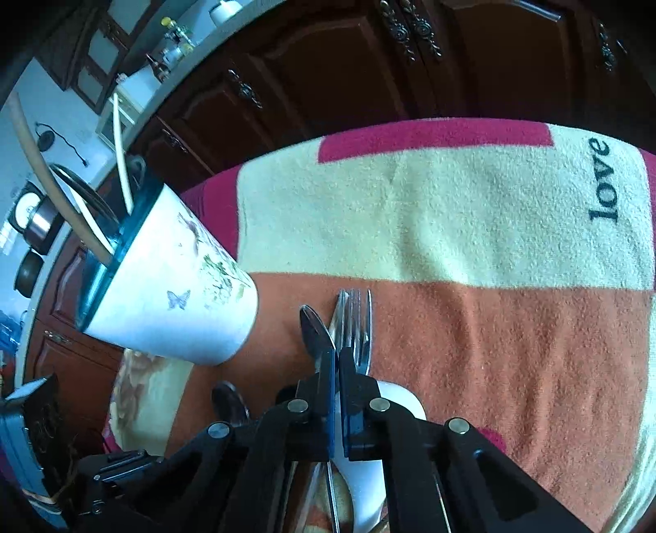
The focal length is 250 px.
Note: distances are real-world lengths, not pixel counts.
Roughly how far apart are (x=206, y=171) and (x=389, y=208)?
952 mm

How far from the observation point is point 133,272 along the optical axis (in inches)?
3.87

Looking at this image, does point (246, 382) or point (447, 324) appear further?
point (246, 382)

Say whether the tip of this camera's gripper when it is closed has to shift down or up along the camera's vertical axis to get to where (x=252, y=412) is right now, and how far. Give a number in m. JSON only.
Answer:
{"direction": "down", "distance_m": 0.047}

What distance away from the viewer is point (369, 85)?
40.3 centimetres

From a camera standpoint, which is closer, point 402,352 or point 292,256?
point 402,352

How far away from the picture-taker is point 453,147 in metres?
0.119

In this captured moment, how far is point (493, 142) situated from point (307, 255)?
149mm

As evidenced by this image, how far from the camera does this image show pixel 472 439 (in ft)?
0.193

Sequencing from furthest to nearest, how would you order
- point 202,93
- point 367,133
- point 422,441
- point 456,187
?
point 202,93 → point 367,133 → point 456,187 → point 422,441

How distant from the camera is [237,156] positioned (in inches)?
28.30

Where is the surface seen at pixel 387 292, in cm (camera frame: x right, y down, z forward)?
(3.4, 0.1, 14.9)

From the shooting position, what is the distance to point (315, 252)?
0.181m

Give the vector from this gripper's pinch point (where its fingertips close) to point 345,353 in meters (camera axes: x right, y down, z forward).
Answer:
(0.006, -0.007, -0.010)

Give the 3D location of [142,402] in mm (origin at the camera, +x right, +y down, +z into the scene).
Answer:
(-224, 132, 218)

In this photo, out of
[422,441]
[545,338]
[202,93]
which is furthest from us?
[202,93]

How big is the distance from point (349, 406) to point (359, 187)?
0.434ft

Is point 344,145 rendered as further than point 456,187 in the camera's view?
Yes

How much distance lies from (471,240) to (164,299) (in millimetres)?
176

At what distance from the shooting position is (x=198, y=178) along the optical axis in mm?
882

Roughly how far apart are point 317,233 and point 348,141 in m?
0.072

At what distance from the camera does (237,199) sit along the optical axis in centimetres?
22.0

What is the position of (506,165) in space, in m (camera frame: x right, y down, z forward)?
(0.099, -0.071, 0.104)

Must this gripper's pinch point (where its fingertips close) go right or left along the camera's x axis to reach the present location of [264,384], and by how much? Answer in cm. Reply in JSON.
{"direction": "left", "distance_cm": 4.6}

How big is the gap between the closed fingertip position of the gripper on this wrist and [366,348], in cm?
2.0

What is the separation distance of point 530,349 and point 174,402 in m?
0.280

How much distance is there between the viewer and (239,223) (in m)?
0.225
